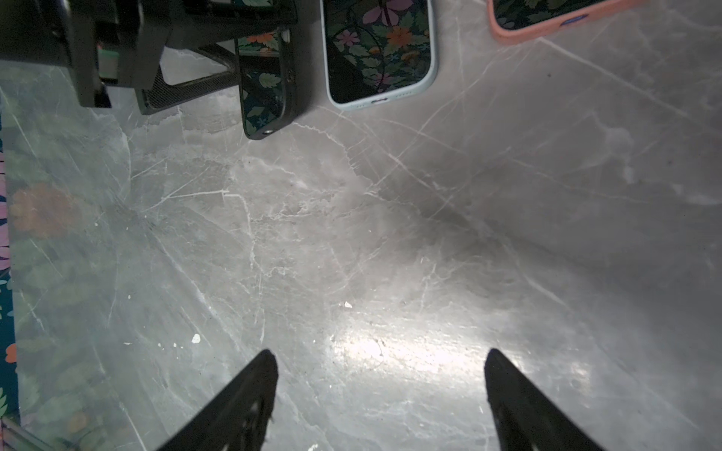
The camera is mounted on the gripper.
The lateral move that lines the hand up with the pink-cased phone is 2.9 in right.
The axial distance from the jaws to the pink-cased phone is 3.7 in.
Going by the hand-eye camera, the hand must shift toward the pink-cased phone up.
